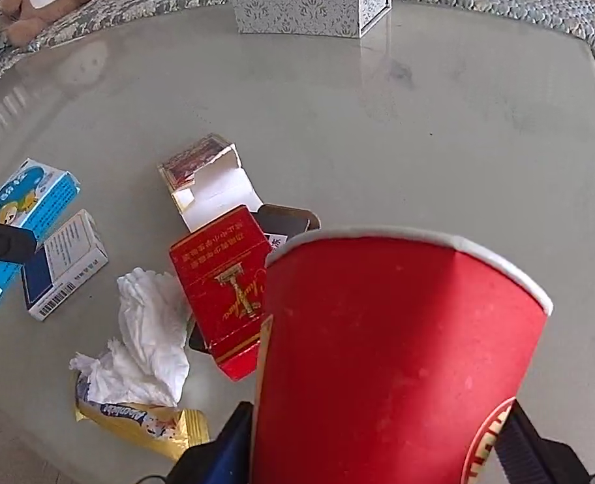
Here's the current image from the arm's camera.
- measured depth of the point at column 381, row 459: 7cm.
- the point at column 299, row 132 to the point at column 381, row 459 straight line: 32cm.
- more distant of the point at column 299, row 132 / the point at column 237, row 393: The point at column 299, row 132.
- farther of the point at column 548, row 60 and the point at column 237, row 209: The point at column 548, row 60.
